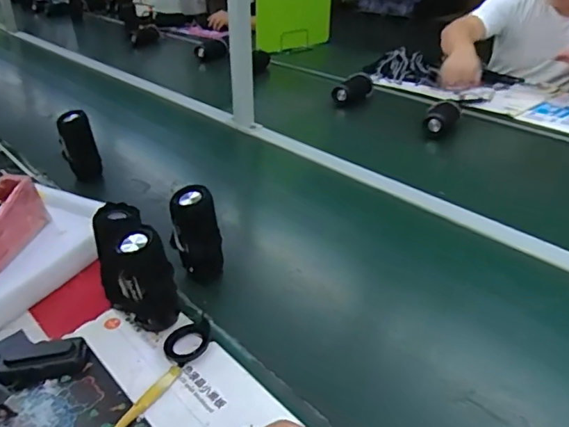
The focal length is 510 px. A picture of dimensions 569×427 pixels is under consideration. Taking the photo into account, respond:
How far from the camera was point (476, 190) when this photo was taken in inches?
55.19

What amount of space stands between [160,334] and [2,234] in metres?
0.316

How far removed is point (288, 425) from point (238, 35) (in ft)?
3.405

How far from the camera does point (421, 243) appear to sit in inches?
43.54

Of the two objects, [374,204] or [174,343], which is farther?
[374,204]

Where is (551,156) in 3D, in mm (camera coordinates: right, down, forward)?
(682, -147, 1342)

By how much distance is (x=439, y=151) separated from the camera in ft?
4.523

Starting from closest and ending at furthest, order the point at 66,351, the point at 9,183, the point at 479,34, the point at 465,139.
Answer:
1. the point at 66,351
2. the point at 9,183
3. the point at 465,139
4. the point at 479,34

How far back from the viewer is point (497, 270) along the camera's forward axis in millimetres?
1053

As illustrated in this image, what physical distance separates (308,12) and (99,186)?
138.3cm

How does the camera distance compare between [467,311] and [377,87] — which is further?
[377,87]

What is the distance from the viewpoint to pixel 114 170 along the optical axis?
45.16 inches

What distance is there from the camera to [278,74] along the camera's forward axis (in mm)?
2011

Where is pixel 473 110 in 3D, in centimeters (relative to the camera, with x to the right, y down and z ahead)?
(50.7, -27.7, 140.0)

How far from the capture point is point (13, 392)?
617 mm

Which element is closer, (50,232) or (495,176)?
(50,232)

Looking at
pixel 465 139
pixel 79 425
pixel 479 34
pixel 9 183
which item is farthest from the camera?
pixel 479 34

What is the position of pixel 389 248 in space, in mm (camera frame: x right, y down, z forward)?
(227, 76, 1124)

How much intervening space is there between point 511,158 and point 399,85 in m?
0.495

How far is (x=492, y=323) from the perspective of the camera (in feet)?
3.468

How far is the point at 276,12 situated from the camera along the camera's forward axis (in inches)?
81.34

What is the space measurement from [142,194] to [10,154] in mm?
422

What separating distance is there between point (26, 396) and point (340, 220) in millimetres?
737
